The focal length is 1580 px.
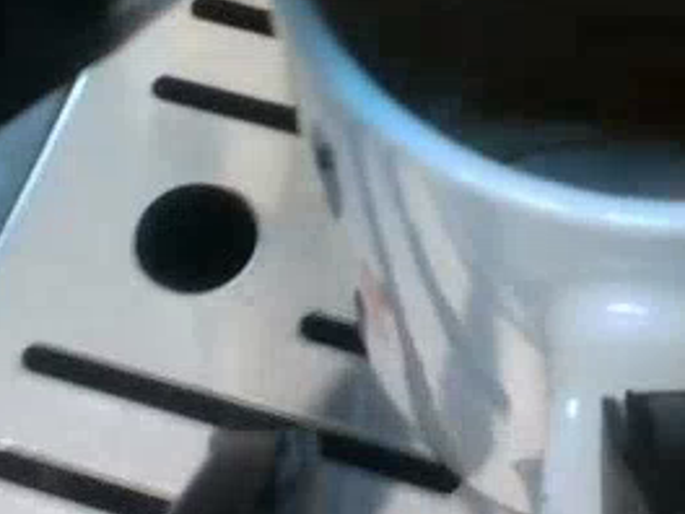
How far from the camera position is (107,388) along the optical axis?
23.0cm

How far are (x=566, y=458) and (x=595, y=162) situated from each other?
0.340ft

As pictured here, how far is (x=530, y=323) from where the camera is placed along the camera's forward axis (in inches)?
5.99

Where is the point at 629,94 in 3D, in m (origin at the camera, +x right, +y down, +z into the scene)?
(0.042, -0.024, 0.232)

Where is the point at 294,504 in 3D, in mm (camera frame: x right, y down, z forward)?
(-3, 16, 106)

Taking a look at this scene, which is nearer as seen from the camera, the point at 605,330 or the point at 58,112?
the point at 605,330

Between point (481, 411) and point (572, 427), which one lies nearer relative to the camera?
point (572, 427)

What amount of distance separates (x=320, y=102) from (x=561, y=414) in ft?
0.12

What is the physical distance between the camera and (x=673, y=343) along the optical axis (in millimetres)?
136

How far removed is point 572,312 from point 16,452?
0.365 feet

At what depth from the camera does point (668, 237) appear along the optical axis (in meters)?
0.13

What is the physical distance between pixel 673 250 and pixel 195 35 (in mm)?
138

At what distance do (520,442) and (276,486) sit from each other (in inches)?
3.34

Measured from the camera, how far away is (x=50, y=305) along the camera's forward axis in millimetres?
236

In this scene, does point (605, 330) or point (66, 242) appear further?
point (66, 242)

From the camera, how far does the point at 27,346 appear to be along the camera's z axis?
0.766 ft

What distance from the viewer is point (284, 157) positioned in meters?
0.24

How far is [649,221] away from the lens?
12.9cm

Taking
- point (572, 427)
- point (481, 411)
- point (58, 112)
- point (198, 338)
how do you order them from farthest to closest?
1. point (58, 112)
2. point (198, 338)
3. point (481, 411)
4. point (572, 427)

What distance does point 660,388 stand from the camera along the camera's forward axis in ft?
0.44

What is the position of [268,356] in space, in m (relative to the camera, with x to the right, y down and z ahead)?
(-0.011, 0.014, 0.229)

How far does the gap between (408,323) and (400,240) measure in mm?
23

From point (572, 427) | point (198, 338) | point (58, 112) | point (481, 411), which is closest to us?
point (572, 427)
